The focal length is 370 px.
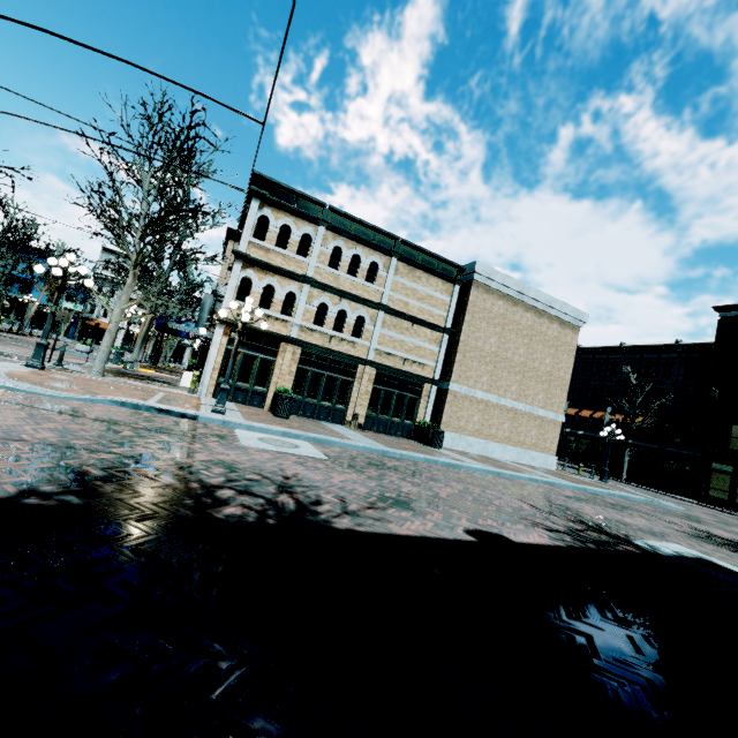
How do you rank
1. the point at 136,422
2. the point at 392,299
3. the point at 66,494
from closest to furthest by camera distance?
the point at 66,494
the point at 136,422
the point at 392,299

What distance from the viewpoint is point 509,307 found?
862 inches

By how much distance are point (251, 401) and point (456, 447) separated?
11.2 m

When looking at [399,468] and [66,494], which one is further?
[399,468]

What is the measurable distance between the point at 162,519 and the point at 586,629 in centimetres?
413

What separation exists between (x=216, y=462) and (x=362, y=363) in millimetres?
12305

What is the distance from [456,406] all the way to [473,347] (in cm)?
348

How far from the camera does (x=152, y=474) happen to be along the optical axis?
476cm

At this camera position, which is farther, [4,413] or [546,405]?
[546,405]

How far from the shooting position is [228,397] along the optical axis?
15750 millimetres

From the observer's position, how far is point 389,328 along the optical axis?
18641mm

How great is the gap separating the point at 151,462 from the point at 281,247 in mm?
13260

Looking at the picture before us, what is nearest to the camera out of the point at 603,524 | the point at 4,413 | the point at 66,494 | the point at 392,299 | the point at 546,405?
the point at 66,494

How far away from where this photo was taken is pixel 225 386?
11.1m

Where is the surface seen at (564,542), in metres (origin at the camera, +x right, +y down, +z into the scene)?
(3.39, 3.01, 6.41)

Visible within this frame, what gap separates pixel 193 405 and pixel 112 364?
1266cm

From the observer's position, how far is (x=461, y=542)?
5055mm

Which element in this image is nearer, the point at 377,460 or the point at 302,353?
the point at 377,460

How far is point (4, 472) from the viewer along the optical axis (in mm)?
3746

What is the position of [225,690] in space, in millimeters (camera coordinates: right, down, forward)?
(-721, 1612, 1853)

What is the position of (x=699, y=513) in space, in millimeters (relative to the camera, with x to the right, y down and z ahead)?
(16899, 7403, 18875)

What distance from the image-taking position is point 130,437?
635cm

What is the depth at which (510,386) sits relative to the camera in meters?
22.0
